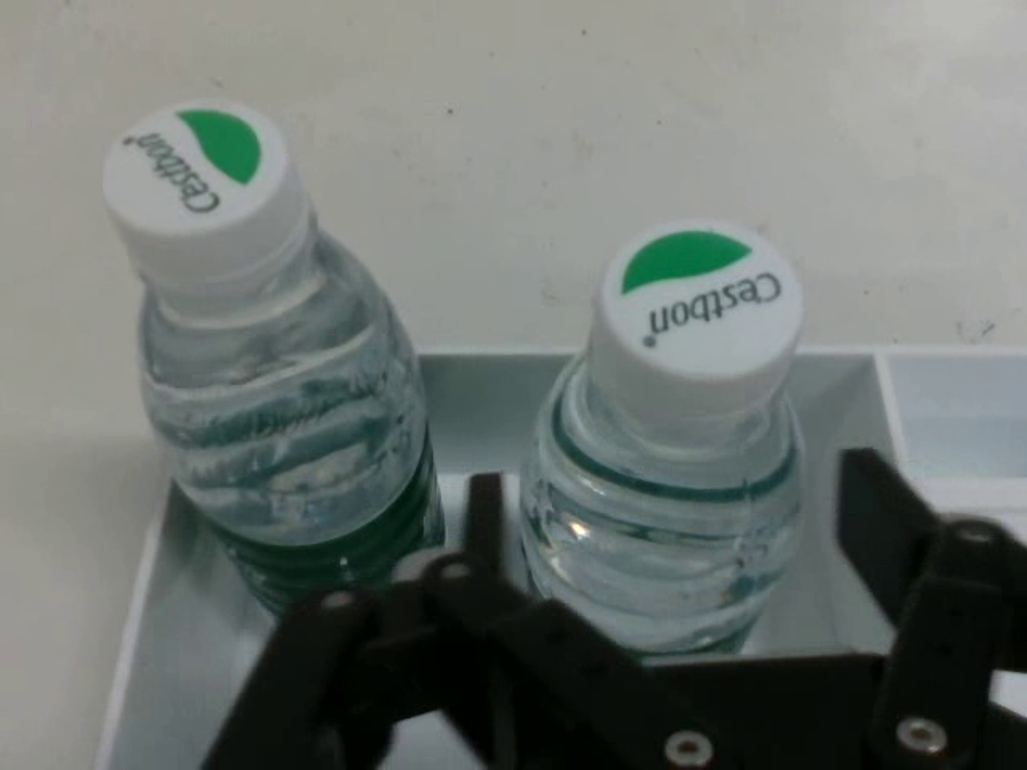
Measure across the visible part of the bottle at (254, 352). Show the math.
Physical size ≈ 5.2 cm
Edge pixels: (143, 400), (384, 298)
Size in pixels = √((384 − 143)² + (400 − 298)²) = 262 px
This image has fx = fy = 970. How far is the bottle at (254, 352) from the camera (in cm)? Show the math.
Distance from the camera = focal length × physical size ÷ size in pixels = 970 × 5.2 ÷ 262 = 19.3 cm
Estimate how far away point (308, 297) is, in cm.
17.8
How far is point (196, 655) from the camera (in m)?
0.27
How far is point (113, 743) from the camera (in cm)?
21.9
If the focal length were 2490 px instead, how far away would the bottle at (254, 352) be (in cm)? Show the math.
Distance from the camera = focal length × physical size ÷ size in pixels = 2490 × 5.2 ÷ 262 = 49.4 cm
